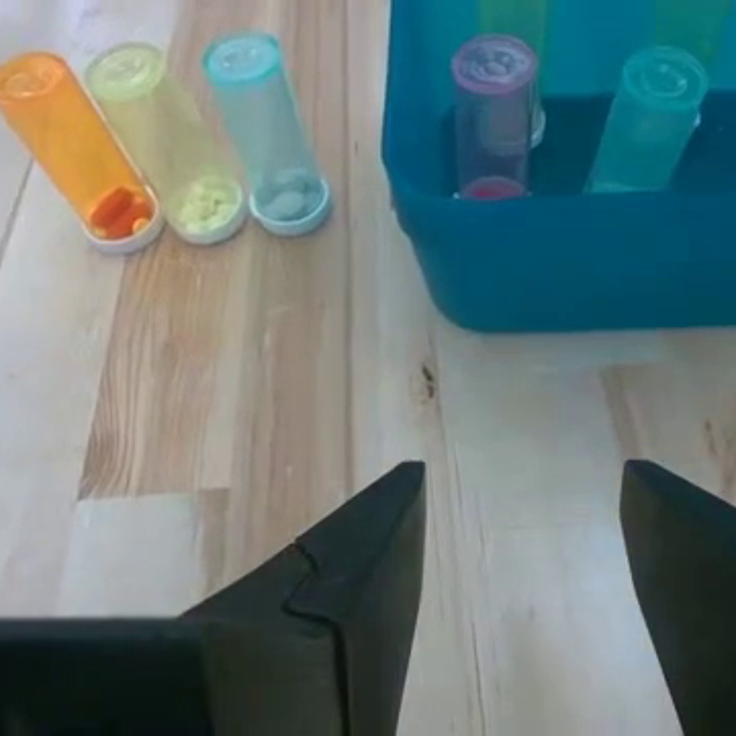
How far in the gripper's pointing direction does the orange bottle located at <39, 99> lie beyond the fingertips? 0.101 m
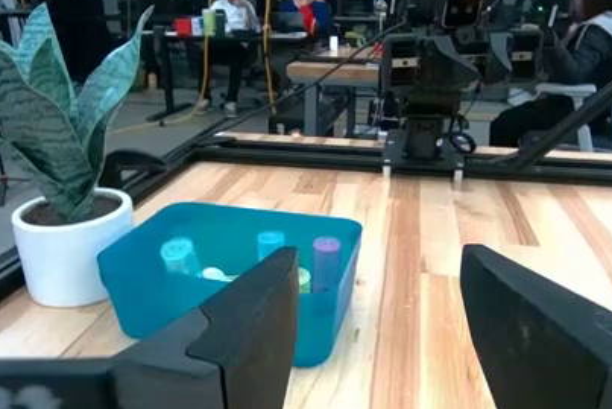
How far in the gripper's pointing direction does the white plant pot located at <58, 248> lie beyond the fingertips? 0.251 m
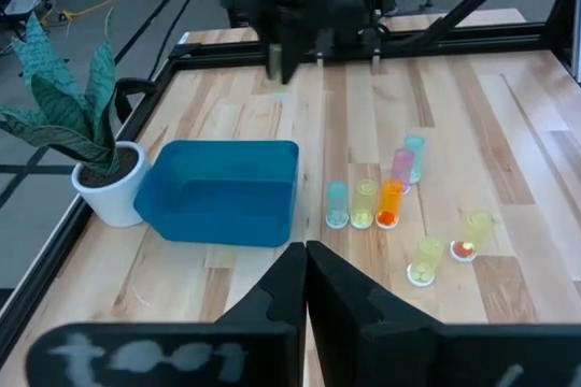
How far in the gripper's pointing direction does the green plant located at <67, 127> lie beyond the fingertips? 0.247 m
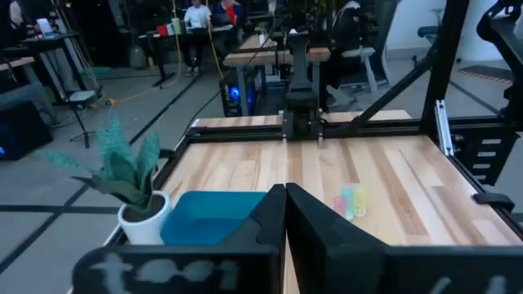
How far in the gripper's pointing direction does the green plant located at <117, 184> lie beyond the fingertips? 0.262 m
